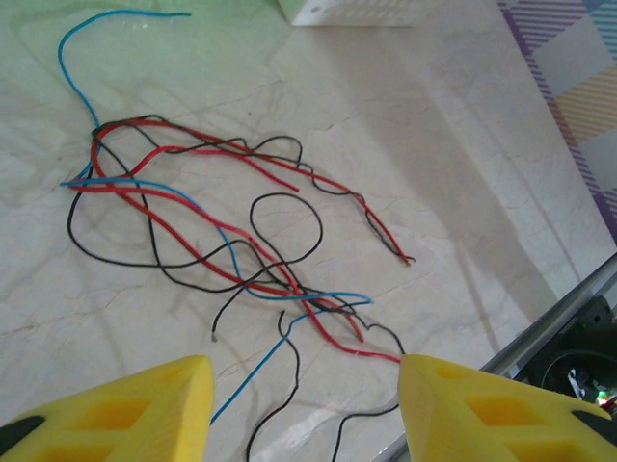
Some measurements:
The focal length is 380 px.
How far does the spot at <384, 145> lie from the point of view of this shot?
~344 mm
Is the spot at <502, 64> less than 370 mm from the camera?
no
For this image, determine the depth of the spot at <265, 25>.
~313 mm
